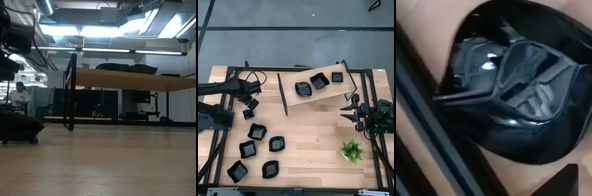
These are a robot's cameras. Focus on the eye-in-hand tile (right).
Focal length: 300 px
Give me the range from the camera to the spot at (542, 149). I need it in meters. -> 0.157 meters
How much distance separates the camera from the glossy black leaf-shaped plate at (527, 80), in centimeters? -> 15.1 centimeters
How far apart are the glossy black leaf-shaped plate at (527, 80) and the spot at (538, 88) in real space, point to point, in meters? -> 0.007 meters
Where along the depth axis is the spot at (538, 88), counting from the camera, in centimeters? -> 14.9 centimeters
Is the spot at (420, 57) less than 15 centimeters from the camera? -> no
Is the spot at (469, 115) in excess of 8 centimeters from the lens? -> yes
